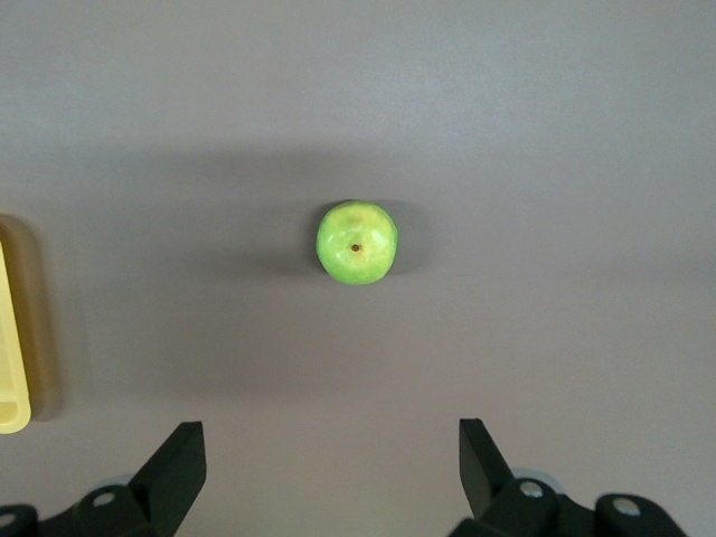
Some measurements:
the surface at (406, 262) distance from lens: 470 mm
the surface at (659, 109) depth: 416 mm
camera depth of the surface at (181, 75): 413 mm
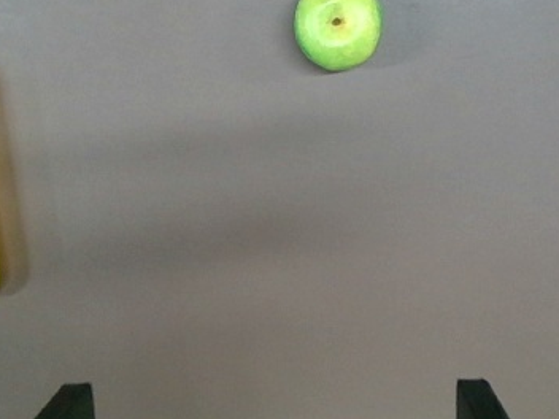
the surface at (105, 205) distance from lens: 660 mm
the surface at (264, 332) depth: 685 mm
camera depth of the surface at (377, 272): 649 mm
